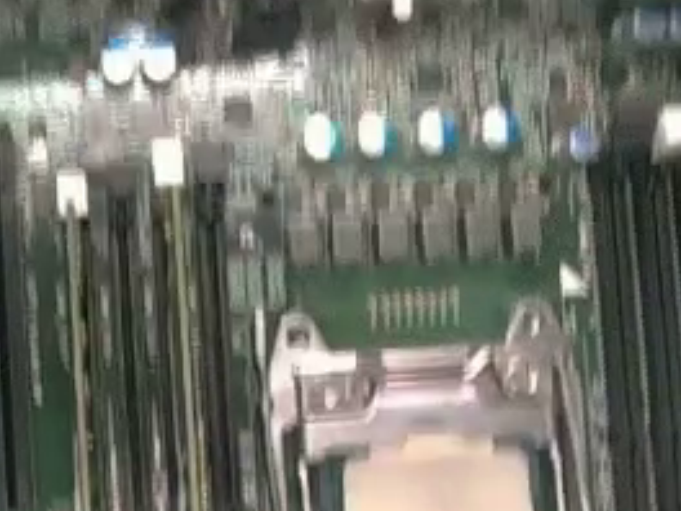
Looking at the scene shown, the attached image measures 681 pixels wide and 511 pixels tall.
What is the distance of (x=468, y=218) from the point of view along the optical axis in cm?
25.0

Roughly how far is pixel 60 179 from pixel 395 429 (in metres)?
0.096

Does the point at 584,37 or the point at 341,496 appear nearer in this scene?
the point at 341,496

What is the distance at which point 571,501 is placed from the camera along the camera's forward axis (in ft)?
0.814

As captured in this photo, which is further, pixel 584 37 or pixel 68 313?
pixel 584 37

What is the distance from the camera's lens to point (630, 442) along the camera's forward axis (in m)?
0.253

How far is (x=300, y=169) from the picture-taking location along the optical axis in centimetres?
24.3

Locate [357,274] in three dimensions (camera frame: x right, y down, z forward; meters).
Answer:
(0.003, 0.005, 0.244)

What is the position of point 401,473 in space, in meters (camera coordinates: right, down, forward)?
(0.013, 0.050, 0.238)

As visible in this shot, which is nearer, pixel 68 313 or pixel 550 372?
pixel 68 313

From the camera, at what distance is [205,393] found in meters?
0.234

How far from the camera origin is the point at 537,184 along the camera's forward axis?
255 millimetres

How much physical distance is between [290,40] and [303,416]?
0.288 feet

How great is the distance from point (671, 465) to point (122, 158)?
147 millimetres

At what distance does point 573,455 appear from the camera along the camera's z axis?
0.818 feet

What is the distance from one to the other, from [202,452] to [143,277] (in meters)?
0.043

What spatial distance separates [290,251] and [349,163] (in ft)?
0.082

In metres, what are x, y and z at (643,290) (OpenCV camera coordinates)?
(0.070, 0.008, 0.258)

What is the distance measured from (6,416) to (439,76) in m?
0.129

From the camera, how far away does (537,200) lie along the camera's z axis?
0.834ft

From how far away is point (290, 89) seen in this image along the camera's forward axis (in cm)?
24.4
